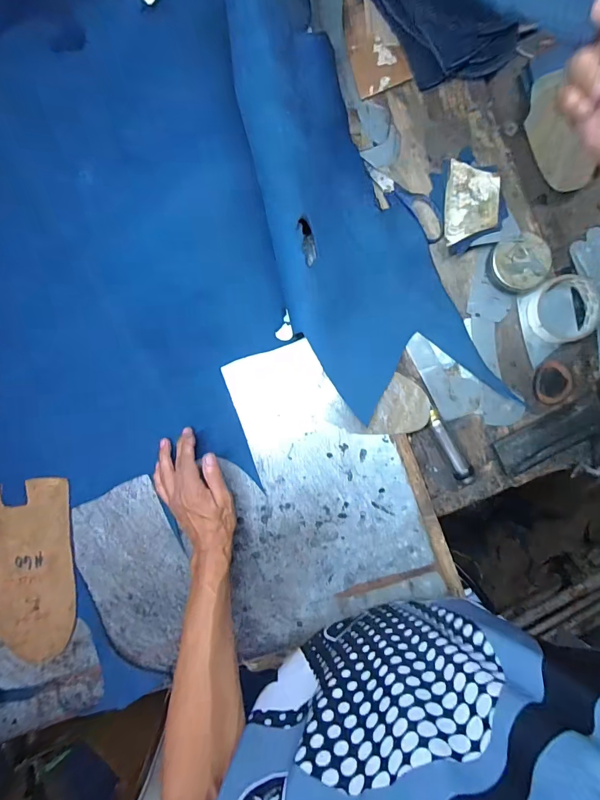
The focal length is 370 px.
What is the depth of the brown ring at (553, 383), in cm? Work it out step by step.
Opposite edges: (552, 359), (552, 406)
Real size ~ 6.4 cm
Apparent size = 406 - 359 = 47 px
Distance = focal length * real size / apparent size = 370 * 6.4 / 47 = 50.4 cm
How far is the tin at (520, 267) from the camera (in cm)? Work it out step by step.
Opposite edges: (487, 264), (552, 264)
Real size ~ 8.6 cm
Apparent size = 552 - 487 = 65 px
Distance = focal length * real size / apparent size = 370 * 8.6 / 65 = 49.0 cm
